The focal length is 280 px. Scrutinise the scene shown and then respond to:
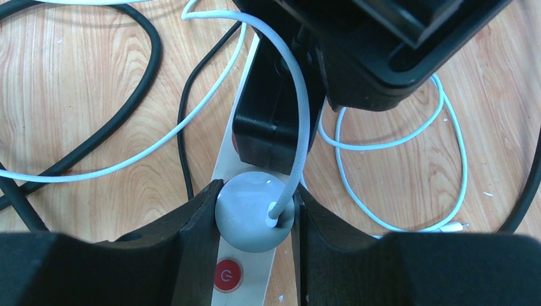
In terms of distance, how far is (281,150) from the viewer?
3.94 inches

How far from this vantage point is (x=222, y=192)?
119mm

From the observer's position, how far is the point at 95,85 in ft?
0.624

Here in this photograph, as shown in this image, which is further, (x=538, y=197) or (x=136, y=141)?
(x=538, y=197)

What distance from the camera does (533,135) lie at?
8.86 inches

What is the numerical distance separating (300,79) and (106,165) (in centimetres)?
15.1

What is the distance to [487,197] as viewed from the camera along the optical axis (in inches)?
8.18

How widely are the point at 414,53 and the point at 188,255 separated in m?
0.072

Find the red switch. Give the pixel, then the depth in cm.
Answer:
[228,275], 14.6 cm

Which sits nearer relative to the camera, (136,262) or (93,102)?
(136,262)

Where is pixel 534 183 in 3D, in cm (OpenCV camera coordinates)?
(20.4, 2.4, 20.9)

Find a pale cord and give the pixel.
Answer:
(303, 109)

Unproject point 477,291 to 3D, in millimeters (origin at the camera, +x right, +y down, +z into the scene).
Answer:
(24, 16, 31)

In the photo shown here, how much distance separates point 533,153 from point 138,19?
1.073ft

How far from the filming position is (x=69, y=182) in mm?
174

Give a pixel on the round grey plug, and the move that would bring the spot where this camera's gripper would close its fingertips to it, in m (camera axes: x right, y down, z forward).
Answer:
(249,220), offset (-0.002, 0.009, -0.034)

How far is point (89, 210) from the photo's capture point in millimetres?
172

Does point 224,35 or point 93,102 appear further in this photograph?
point 224,35

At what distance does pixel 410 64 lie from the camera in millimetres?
49

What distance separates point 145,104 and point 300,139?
0.144 meters
